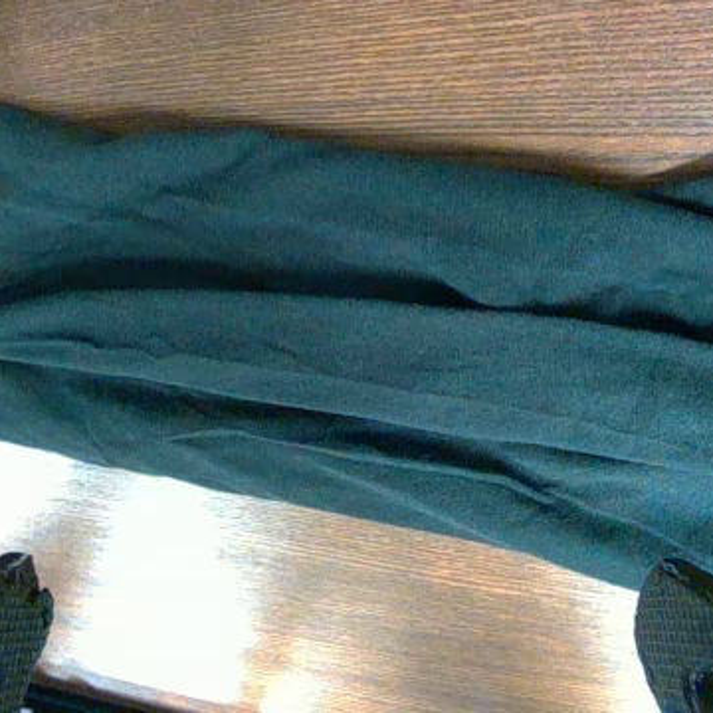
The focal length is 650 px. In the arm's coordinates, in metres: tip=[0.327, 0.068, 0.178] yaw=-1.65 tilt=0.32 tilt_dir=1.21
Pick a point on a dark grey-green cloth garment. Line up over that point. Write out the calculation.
Dark grey-green cloth garment: at (605, 379)
Where the gripper would land: (481, 297)
Gap right in the image ~ 0.050 m
Gap up in the image ~ -0.027 m
Image right, in the arm's axes = (cos(yaw), sin(yaw)) = (cos(-1.65), sin(-1.65)) = (-0.079, -0.997)
Image up, in the arm's axes = (-sin(yaw), cos(yaw)) = (0.997, -0.079)
Move = gap right * image right + gap up * image up = 0.050 * (-0.079, -0.997) + (-0.027) * (0.997, -0.079) = (-0.031, -0.048) m
Goal = tip + move = (0.327, 0.068) + (-0.031, -0.048) = (0.296, 0.020) m
Distance to move = sqrt((-0.031)**2 + (-0.048)**2) = 0.057 m
Lined up before moving (within 0.02 m)? 0.057 >= 0.02, so no
